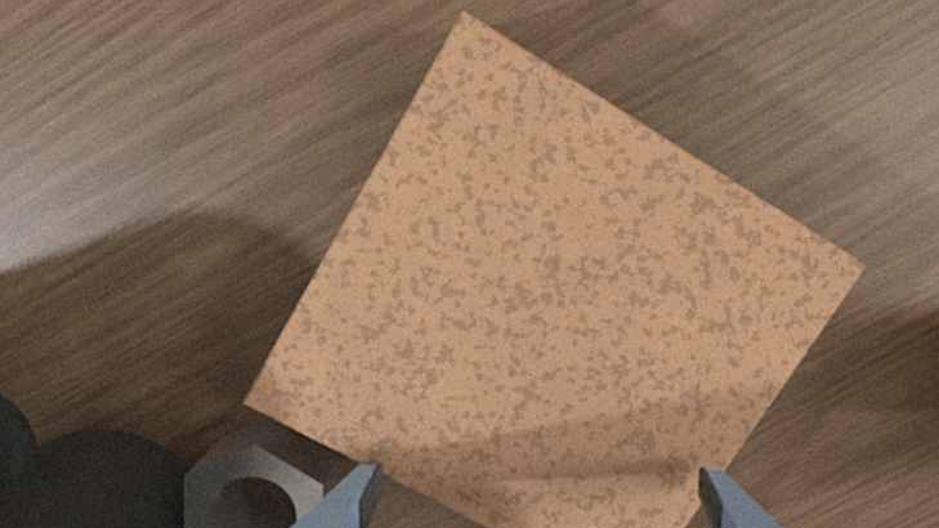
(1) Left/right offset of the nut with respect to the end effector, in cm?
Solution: 8.0 centimetres left
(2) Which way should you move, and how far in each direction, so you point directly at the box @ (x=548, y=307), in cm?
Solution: 0.2 centimetres right, 4.6 centimetres up
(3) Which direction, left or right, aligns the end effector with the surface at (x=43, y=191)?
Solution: left
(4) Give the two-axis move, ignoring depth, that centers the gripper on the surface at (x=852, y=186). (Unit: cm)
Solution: 9.6 centimetres right, 7.4 centimetres up
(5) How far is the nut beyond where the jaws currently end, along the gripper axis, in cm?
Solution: 1.0 centimetres
